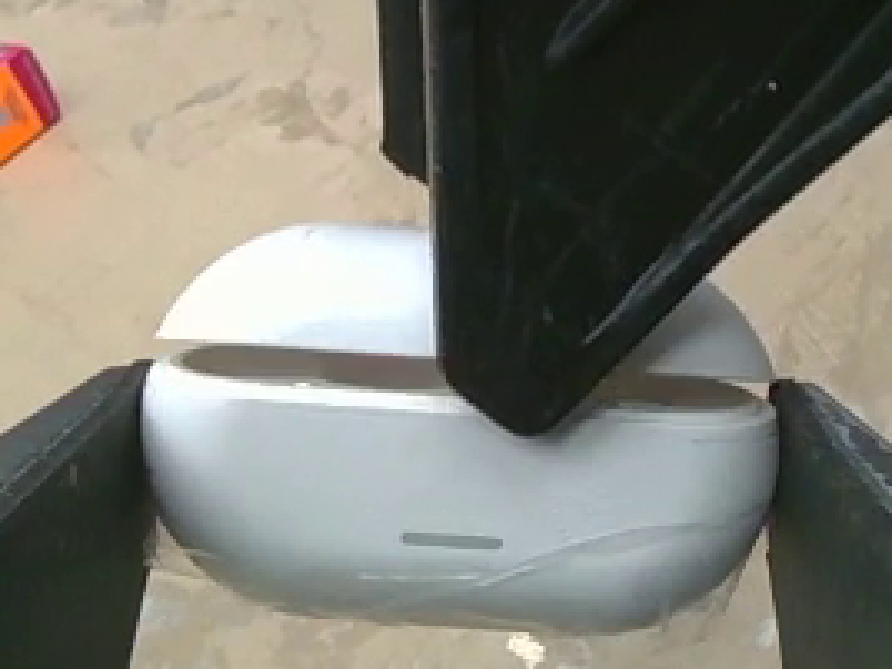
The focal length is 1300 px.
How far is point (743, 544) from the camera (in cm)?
13.2
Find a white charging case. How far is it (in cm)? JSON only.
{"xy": [331, 484], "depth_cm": 12.8}
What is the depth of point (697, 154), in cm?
11.6
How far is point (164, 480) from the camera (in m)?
0.131
